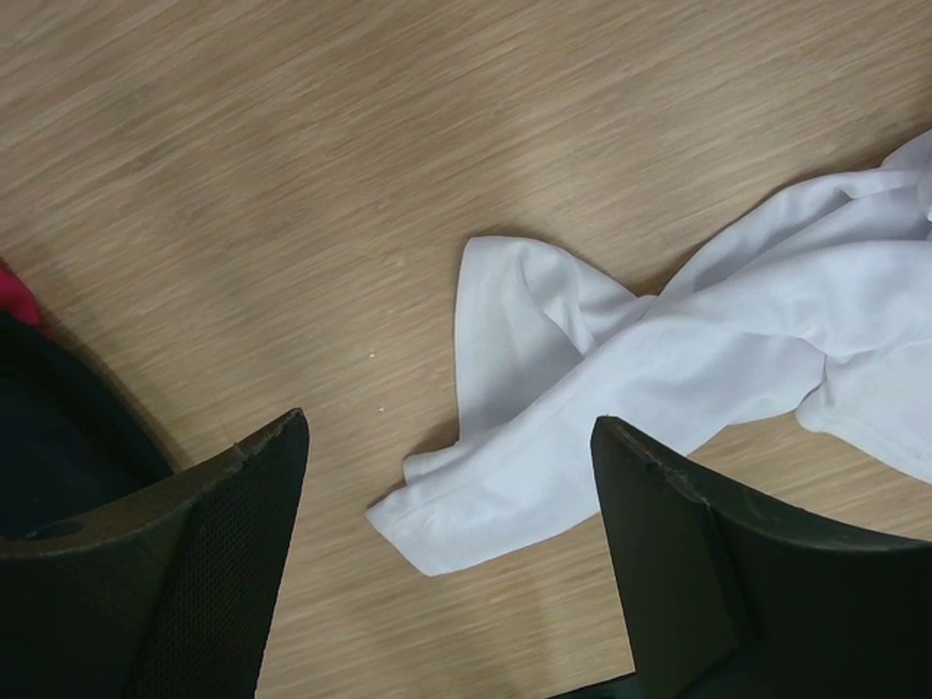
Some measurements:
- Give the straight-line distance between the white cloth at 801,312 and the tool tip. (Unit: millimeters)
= 238
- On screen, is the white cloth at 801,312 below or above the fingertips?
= above
